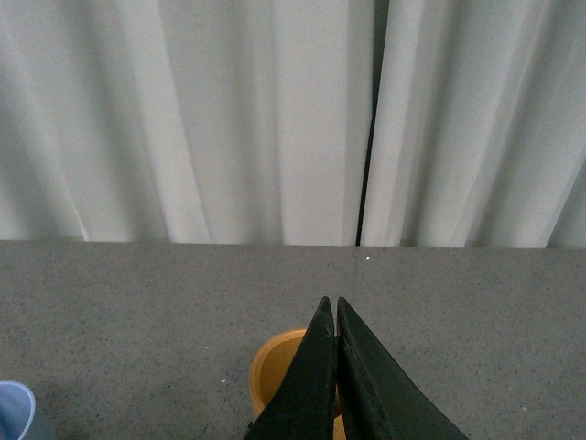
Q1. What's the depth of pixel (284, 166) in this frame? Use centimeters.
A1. 54.3 centimeters

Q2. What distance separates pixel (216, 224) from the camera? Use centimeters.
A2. 59.5 centimeters

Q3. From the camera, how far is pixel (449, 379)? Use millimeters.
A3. 392 millimeters

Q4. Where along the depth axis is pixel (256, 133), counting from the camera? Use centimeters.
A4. 53.7 centimeters

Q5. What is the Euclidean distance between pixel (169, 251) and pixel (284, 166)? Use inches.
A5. 9.3 inches

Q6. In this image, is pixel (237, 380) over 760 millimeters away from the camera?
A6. no

